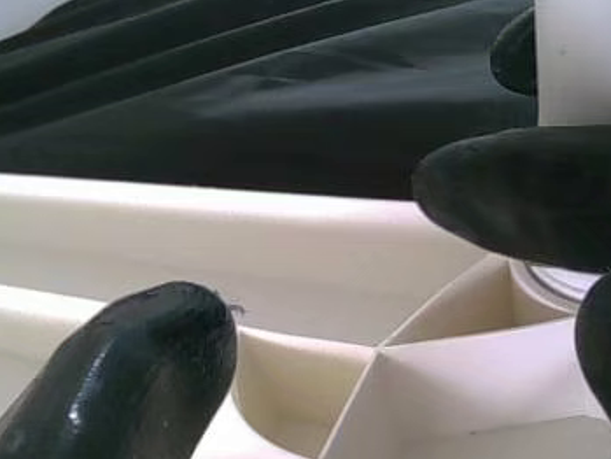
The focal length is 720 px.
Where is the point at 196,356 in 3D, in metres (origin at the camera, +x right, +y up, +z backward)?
(-0.013, -0.015, -0.086)

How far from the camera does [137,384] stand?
0.235 ft

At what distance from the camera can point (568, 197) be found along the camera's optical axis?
10.8 centimetres

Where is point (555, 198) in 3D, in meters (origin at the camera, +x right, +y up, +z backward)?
(0.039, 0.005, -0.110)

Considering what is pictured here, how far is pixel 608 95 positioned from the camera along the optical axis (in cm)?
11.6

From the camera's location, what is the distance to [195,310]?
90 millimetres

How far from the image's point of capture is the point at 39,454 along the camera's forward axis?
6.1 centimetres

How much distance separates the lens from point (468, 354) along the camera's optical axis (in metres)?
0.140

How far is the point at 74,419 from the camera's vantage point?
2.53 inches

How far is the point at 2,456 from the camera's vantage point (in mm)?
61

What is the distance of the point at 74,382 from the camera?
69 mm

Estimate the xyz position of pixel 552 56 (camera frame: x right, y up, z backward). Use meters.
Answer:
(0.042, 0.030, -0.123)
